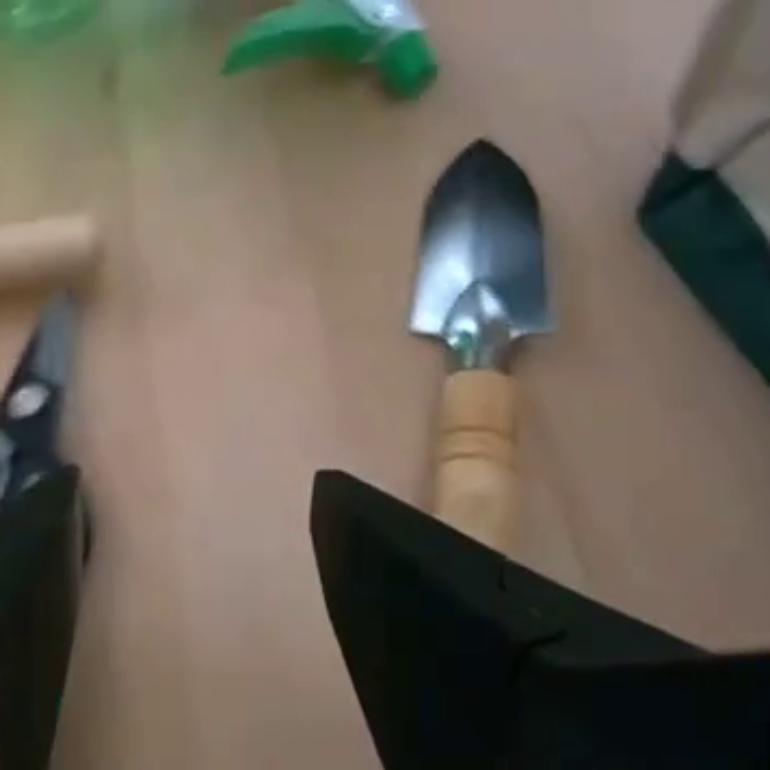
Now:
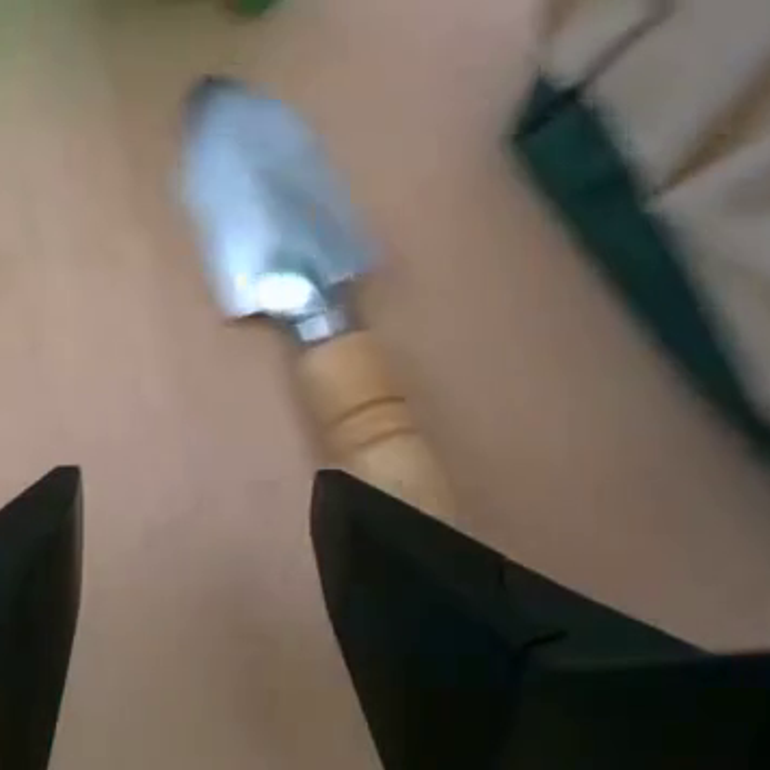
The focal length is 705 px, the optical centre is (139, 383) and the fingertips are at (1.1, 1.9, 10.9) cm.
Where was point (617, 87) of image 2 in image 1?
[747, 170]
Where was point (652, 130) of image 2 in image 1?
out of view
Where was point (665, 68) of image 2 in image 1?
out of view
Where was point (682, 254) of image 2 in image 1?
out of view
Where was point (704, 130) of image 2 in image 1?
out of view
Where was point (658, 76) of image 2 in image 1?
out of view
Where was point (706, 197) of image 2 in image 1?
out of view
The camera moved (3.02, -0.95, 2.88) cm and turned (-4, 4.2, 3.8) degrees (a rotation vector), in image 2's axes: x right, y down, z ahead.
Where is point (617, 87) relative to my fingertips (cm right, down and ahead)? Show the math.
In image 1: (747, 170)
Lens distortion: small
With the camera's turn undone = (747, 170) rotated by (4, -4.2, -3.8) degrees = (660, 92)
Parallax in x = 660 − 617 = 43 px
Pixels from centre = 660 − 139 = 521 px
Depth = (focal length × move right − pixels from centre × move ahead) / parallax = (705 × 3.02 − 521 × 2.88) / 43 = (2129.1 − 1500.48) / 43 = 628.62 / 43 = 14.6 cm
Right of the camera ≈ 10.0 cm
Down from the camera ≈ -6.3 cm
From the fingertips = (right, down, depth) − fingertips = (10.0, -6.3, 14.6) − (1.1, 1.9, 10.9) = (8.9, -8.2, 3.7) cm
Would closing now pinch that exact spot? no
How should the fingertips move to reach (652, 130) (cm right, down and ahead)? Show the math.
In image 1: out of view, so can't triangulate
Depth ≈ 15.2 cm
Right of the camera = (x − centre x) × depth / focal length = (652 − 139) × 15.2 / 705 = 11.1 cm
Down from the camera = (y − centre y) × depth / focal length = (130 − 383) × 15.2 / 705 = -5.5 cm
From the fingertips = (right, down, depth) − fingertips = (11.1, -5.5, 15.2) − (1.1, 1.9, 10.9) = (10.0, -7.4, 4.3) cm
Would closing now pinch that exact spot? no
